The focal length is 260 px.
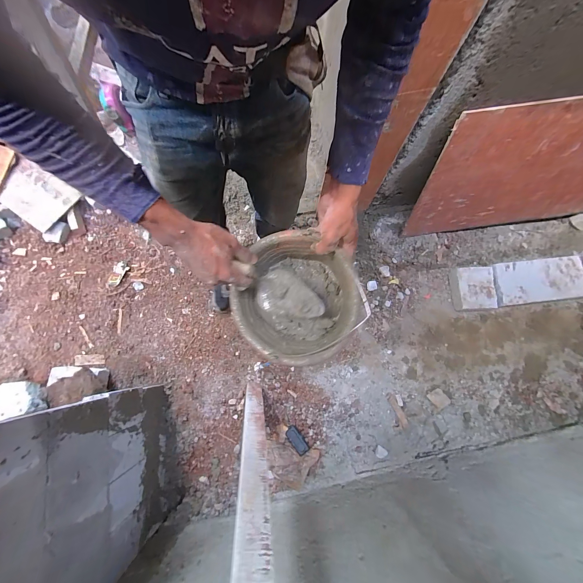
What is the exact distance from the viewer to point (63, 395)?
0.981 metres

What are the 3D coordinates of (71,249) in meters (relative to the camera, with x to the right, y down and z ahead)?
(-0.998, -0.193, 1.180)

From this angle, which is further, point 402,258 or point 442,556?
point 402,258

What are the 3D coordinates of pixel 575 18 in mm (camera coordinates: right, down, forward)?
(603, -581, 552)

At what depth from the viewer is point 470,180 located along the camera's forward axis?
3.158 ft

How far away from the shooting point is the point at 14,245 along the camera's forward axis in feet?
3.795

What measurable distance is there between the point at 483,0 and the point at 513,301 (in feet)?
3.351

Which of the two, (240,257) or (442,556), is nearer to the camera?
(240,257)

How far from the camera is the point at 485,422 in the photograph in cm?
104.2

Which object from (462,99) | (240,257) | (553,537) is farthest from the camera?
(462,99)

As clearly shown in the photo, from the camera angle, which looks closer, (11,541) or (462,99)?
(11,541)

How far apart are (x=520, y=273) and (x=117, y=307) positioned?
1767mm

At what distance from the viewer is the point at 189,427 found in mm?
1007

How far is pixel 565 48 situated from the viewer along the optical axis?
61.6cm

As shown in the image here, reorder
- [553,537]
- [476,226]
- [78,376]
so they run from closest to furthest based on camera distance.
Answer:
[553,537], [78,376], [476,226]

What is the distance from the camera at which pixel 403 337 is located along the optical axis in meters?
1.166

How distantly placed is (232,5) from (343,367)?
1.104 meters

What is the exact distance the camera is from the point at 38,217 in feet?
3.677

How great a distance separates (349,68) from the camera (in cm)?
34.9

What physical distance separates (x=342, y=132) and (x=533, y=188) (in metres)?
1.091

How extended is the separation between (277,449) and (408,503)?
45.1 centimetres

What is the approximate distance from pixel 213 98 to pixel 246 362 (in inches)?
35.64

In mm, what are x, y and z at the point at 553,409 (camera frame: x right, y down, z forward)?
(1027, 461, 1017)
